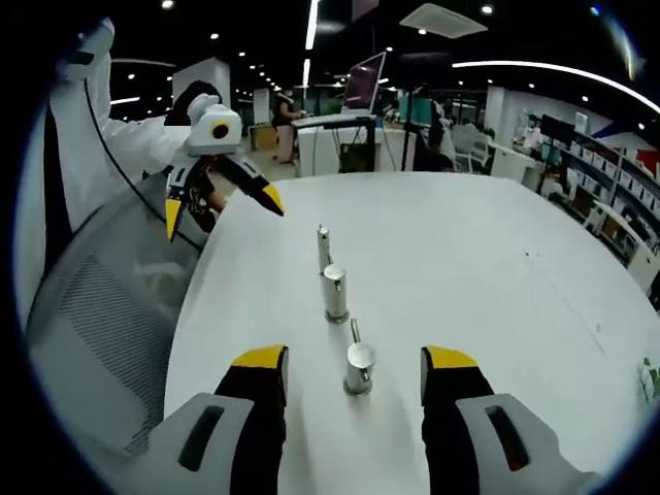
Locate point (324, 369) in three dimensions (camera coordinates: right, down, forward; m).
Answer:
(-0.017, 0.107, 0.181)

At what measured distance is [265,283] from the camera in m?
0.272

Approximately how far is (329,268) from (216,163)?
0.238 m

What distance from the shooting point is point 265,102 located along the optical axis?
426.2cm

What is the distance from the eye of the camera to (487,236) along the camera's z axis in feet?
1.193

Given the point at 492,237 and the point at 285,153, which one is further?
the point at 285,153

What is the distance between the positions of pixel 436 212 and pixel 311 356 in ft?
1.259

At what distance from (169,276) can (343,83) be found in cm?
556.6

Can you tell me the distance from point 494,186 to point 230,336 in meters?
0.894

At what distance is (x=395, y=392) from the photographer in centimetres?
16.1

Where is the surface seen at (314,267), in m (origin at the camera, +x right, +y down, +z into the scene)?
(-0.039, 0.020, 0.297)

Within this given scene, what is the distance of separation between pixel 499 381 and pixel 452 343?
7.2 centimetres

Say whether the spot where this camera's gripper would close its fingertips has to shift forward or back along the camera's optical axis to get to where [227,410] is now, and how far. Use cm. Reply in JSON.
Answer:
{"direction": "back", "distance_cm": 7.4}

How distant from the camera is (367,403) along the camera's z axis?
0.153m

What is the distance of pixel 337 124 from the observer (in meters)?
0.628

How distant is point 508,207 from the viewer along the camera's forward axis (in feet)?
1.626

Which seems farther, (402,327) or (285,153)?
(285,153)

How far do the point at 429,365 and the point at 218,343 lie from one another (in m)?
0.210

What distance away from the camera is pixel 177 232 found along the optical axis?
304mm

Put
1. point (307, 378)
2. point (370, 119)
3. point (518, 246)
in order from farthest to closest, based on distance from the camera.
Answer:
point (370, 119)
point (518, 246)
point (307, 378)

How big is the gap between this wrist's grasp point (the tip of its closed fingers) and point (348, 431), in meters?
0.082

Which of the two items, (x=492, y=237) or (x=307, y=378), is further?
(x=492, y=237)

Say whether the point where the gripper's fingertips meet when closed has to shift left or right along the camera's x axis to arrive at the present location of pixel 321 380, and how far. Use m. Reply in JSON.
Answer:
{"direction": "left", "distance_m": 0.023}

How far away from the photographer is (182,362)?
16.7 cm

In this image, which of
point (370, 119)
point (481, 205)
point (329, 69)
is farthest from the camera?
point (329, 69)

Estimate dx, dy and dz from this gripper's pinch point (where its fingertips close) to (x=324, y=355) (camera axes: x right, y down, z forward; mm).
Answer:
(-22, 36, 68)

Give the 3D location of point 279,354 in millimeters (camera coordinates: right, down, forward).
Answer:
(-31, 50, 96)
